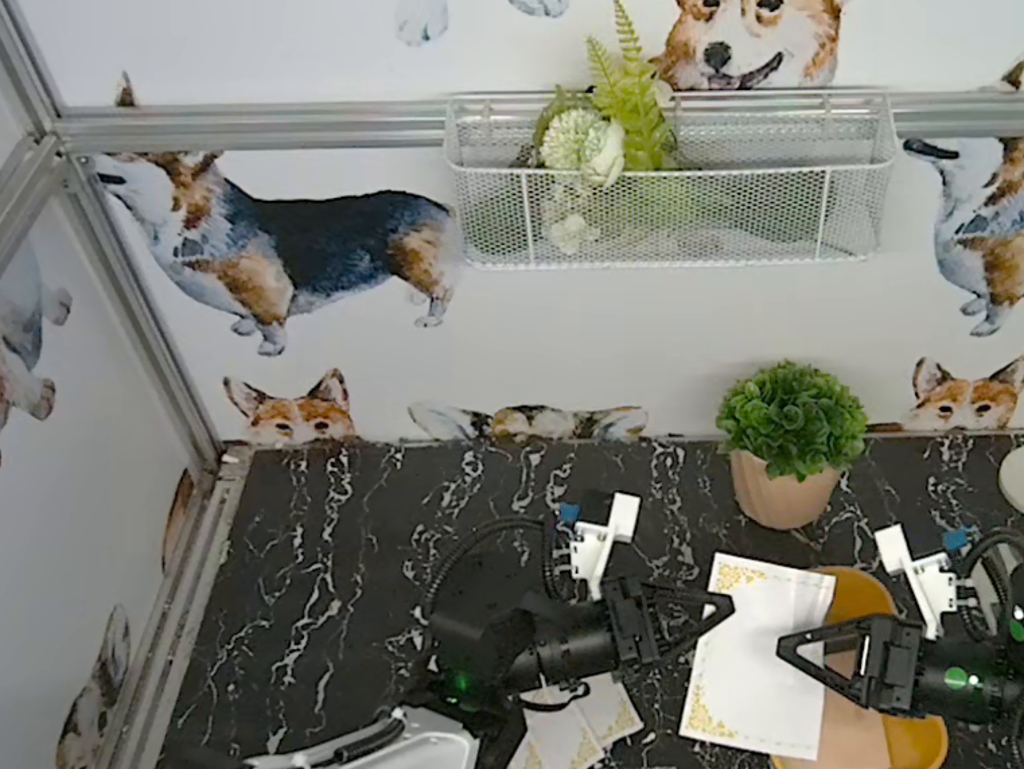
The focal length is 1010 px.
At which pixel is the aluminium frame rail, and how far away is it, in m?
(78, 109), 0.938 m
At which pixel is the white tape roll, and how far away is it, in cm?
(1019, 473), 121.1 cm
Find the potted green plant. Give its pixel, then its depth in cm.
(787, 430), 101.3 cm
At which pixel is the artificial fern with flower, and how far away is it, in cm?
(586, 142), 83.7 cm
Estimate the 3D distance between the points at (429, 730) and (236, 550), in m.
0.605
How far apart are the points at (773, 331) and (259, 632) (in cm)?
65.7
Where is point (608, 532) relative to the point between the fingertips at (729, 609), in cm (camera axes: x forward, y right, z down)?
-0.9, -9.4, -6.0
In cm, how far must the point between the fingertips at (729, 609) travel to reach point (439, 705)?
23.5
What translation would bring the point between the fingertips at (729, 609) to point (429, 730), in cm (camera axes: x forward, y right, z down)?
-14.5, -20.3, 6.6
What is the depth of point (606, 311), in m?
1.140
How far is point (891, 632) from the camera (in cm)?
70.9
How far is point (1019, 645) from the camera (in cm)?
65.5
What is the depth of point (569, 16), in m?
0.889
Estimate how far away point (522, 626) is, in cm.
69.6
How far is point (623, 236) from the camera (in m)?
0.909
